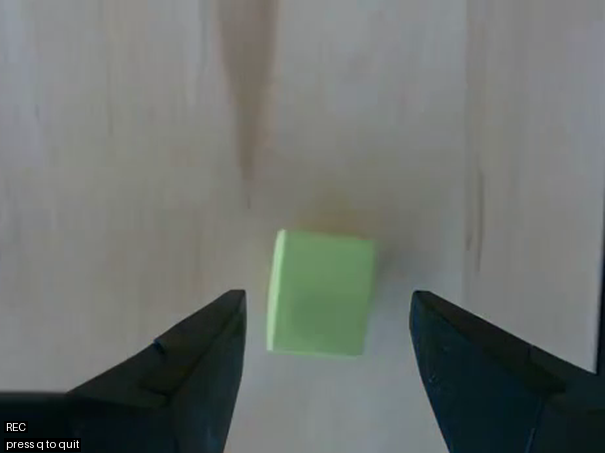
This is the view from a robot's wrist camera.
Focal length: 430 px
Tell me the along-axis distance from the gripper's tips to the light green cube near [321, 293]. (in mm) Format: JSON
{"result_mm": 16}
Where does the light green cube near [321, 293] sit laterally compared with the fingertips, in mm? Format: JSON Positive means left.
{"left_mm": 3}
